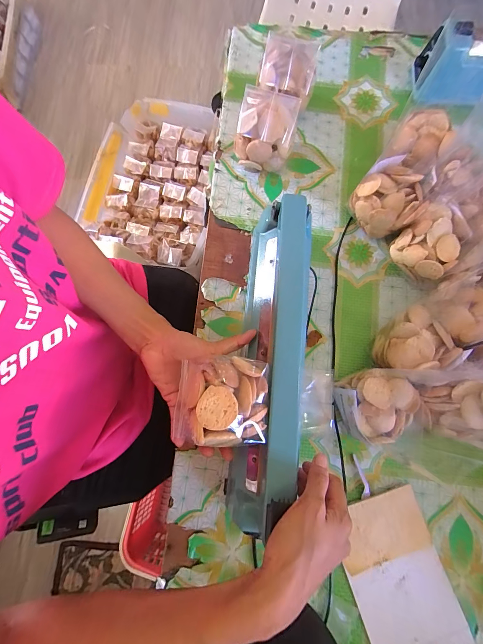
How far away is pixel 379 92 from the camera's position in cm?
51.1

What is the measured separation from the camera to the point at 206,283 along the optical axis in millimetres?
440

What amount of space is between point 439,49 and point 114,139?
1034 mm

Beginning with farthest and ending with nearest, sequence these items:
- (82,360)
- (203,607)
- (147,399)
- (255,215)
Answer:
1. (255,215)
2. (147,399)
3. (82,360)
4. (203,607)

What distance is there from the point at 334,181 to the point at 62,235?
0.412 meters

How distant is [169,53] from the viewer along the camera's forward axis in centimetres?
140.0

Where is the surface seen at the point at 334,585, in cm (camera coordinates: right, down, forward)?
(11.6, 32.9, 36.5)

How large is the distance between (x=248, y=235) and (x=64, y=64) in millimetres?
1611

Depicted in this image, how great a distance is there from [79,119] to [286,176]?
1.371 meters

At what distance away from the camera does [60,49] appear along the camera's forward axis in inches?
53.26

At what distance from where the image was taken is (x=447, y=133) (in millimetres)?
403

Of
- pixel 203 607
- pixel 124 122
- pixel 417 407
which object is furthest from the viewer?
pixel 124 122

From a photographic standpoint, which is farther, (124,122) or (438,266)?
(124,122)

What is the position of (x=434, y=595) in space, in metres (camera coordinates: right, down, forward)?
(0.238, 0.337, 0.360)

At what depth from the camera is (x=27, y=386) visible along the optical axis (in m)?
0.253

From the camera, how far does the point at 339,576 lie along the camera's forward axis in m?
0.370

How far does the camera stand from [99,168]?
103.4 centimetres

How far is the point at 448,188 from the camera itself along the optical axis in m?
0.391

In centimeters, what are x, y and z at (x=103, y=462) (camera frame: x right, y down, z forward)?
(-19.0, 19.3, 40.1)

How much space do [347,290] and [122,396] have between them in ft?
1.206

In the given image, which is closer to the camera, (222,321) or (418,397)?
(418,397)

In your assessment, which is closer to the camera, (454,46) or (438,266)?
(438,266)
